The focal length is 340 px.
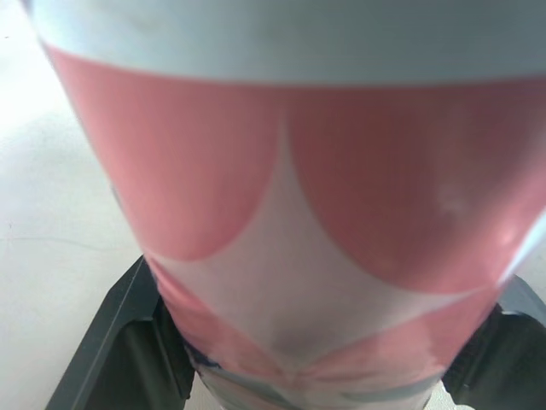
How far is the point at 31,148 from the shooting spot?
157mm

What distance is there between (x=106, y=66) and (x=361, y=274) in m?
0.054

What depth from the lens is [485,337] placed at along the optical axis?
2.49 inches

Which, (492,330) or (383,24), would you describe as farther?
(492,330)

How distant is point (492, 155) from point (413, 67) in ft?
0.063

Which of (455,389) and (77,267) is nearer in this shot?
(455,389)

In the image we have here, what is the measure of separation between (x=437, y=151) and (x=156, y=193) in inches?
1.75

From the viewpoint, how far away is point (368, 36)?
0.139ft

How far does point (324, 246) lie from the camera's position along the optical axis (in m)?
0.050

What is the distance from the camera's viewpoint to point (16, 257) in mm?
117

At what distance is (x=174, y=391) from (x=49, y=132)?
15.2 centimetres

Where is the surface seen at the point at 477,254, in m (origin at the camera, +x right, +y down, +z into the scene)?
(0.035, 0.009, 0.058)

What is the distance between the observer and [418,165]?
47 millimetres

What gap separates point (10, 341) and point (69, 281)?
0.072ft

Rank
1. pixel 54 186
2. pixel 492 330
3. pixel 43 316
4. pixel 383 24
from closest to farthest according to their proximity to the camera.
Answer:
pixel 383 24 < pixel 492 330 < pixel 43 316 < pixel 54 186

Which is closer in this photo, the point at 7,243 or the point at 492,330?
the point at 492,330

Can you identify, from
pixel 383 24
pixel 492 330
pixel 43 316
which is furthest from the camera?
pixel 43 316

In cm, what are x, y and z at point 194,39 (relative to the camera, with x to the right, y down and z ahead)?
(-1.1, -2.3, 4.6)

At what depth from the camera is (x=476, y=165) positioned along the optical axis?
0.050 metres

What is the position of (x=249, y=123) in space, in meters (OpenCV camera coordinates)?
(-0.003, -0.011, 0.046)

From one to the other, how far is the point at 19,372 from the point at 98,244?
4.4 cm

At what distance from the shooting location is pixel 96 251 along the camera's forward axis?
120mm

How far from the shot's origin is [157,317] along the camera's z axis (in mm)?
61
